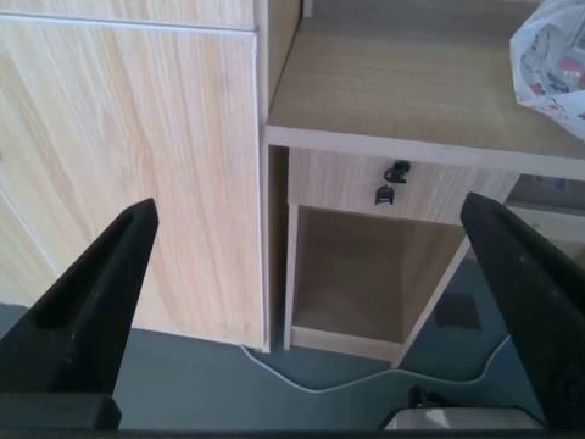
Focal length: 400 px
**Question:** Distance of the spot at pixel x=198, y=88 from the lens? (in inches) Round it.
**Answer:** 18

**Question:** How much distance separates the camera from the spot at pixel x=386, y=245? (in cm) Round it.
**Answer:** 108

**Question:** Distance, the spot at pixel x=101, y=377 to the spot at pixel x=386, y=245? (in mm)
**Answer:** 1034

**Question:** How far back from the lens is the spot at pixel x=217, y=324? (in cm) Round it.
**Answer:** 87

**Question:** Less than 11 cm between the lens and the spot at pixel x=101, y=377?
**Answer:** yes

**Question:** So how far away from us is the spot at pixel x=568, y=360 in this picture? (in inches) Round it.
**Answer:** 3

